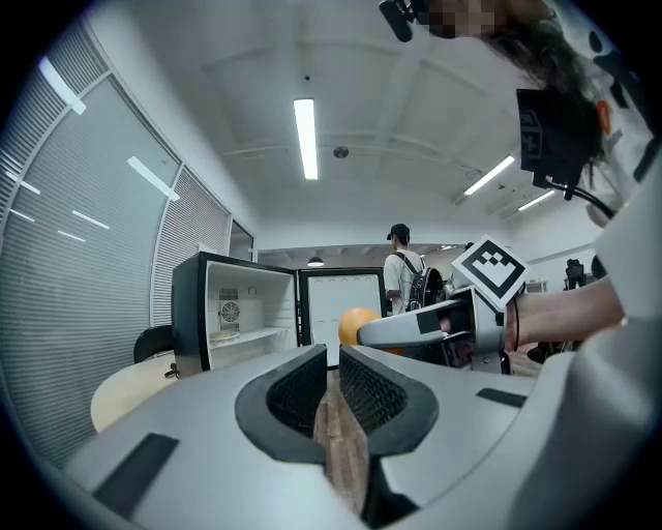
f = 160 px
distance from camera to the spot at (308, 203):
282.8 centimeters.
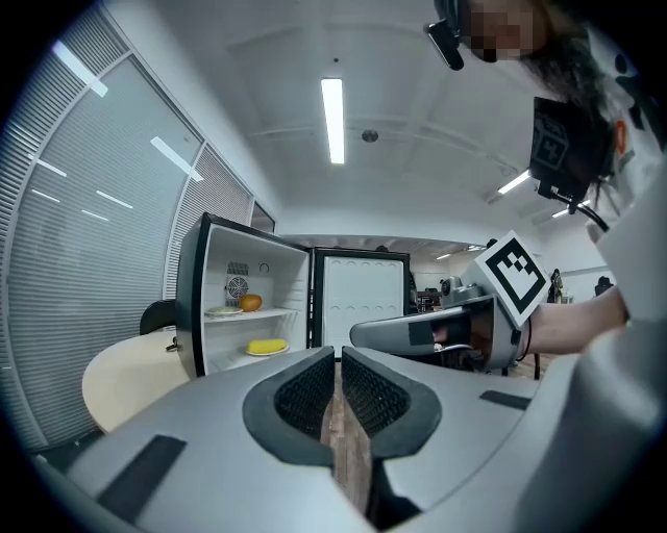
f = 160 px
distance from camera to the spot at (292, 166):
237.5 centimeters.
